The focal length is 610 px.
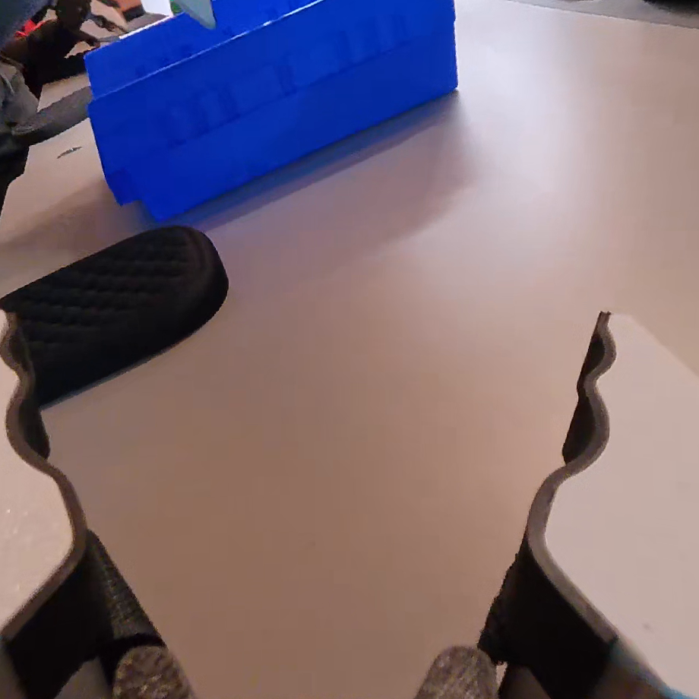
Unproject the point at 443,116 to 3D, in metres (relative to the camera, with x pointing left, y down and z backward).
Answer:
(-0.067, -0.177, -0.464)

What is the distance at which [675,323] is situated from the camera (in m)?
0.25

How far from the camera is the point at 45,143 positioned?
822 millimetres

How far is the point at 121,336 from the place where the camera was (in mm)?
324

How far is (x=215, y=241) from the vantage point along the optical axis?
415 mm

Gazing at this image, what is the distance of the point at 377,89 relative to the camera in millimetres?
468

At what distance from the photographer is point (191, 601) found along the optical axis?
21.3 centimetres

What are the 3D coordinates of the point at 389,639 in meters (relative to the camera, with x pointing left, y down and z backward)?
(-0.010, 0.086, -0.187)

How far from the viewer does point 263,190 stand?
1.501 ft

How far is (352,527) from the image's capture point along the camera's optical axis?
219mm

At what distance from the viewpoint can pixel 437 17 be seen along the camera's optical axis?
0.45 m
